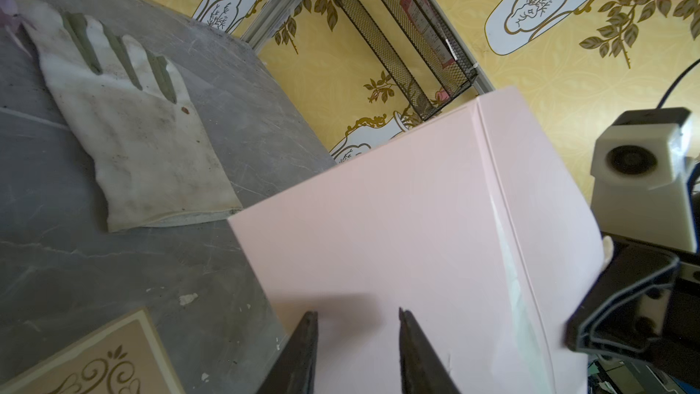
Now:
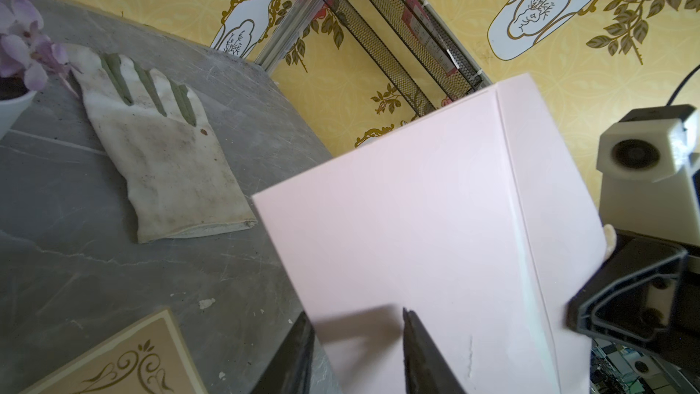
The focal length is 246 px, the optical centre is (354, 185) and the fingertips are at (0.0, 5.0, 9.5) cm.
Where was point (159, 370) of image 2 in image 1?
[133, 380]
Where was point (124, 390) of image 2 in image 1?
out of view
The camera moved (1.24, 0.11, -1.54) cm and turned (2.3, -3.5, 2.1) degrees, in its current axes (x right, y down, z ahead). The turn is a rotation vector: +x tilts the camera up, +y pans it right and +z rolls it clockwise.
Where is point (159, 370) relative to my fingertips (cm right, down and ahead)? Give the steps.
Match in image 1: (133, 380)
Lens distortion: small
Corrected for the turn = (133, 380) rotated by (-2.3, 3.5, -2.1) degrees = (159, 394)
Parallax in y = 394 - 370 = 24 px
Pixels from centre = 394 - 185 = 209 px
Depth = (focal length × move down - pixels from centre × move ahead) / parallax = (246 × 0.11 - 209 × (-1.54)) / 24 = (27.06 - (-321.86)) / 24 = 348.92 / 24 = 14.5 cm
Right of the camera ≈ -11.5 cm
Down from the camera ≈ 10.3 cm
Offset = (right, down, depth) - fingertips = (-11.5, 10.3, 14.5) - (0.0, 5.0, 9.5) = (-11.5, 5.3, 5.0) cm
If I closed now, would that point be between the fingertips? no
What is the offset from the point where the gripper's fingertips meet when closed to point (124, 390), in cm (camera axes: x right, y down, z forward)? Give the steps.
Match in image 1: out of view, so can't triangulate
Estimated depth ≈ 13.9 cm
Right of the camera ≈ -13.0 cm
Down from the camera ≈ 10.9 cm
Offset = (right, down, depth) - fingertips = (-13.0, 10.9, 13.9) - (0.0, 5.0, 9.5) = (-13.0, 5.9, 4.4) cm
If I closed now, would that point be between the fingertips? no
